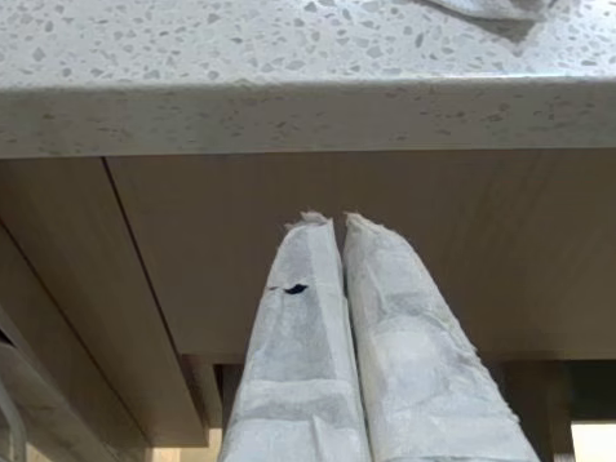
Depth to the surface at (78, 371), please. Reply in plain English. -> The camera sees the surface at (78, 371) at a depth of 521 millimetres.
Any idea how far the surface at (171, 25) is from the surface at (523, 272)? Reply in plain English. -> The segment joining the surface at (171, 25) and the surface at (523, 272) has a length of 266 millimetres.
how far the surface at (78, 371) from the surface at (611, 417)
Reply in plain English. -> The distance separating the surface at (78, 371) and the surface at (611, 417) is roughly 558 millimetres.
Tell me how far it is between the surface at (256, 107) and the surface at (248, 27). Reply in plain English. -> The surface at (248, 27) lies at a distance from the surface at (256, 107) of about 25 millimetres.
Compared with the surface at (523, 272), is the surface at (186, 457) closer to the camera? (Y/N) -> N.
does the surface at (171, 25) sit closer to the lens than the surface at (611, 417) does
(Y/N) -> Y.
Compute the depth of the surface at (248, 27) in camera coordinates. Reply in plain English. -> The surface at (248, 27) sits 266 millimetres from the camera.
